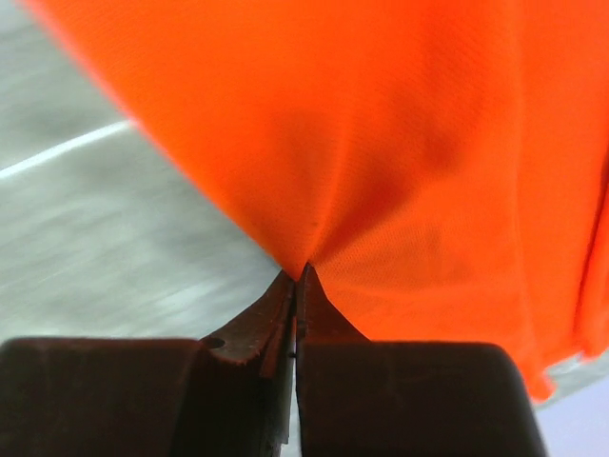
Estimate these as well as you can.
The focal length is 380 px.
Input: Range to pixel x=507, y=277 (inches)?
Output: 7.0
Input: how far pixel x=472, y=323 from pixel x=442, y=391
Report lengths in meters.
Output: 0.185
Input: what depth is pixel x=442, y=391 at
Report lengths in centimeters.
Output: 3.1
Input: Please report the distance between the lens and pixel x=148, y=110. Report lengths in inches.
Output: 4.0
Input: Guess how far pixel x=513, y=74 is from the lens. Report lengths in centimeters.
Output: 11.2
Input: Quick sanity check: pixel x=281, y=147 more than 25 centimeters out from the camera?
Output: no
